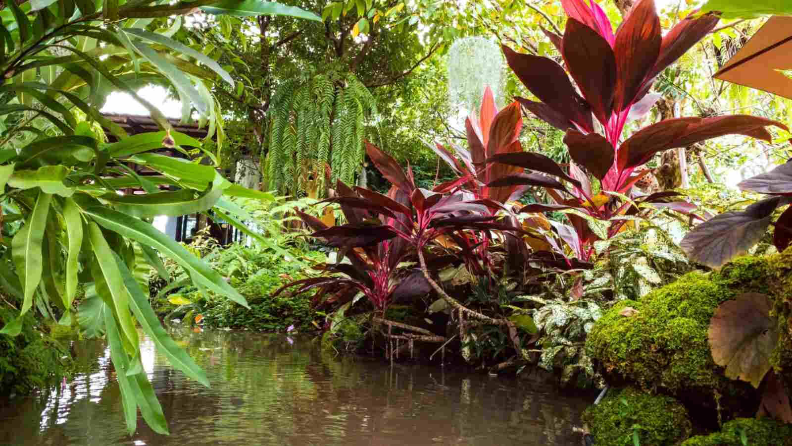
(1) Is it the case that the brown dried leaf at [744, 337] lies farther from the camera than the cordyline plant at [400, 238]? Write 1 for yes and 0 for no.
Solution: 0
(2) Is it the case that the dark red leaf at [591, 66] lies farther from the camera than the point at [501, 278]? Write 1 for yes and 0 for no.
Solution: 0
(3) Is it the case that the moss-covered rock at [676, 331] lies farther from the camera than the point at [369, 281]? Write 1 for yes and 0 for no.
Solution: 0
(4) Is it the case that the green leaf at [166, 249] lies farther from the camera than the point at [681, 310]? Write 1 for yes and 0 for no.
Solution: 0
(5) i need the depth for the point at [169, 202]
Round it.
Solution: 123cm
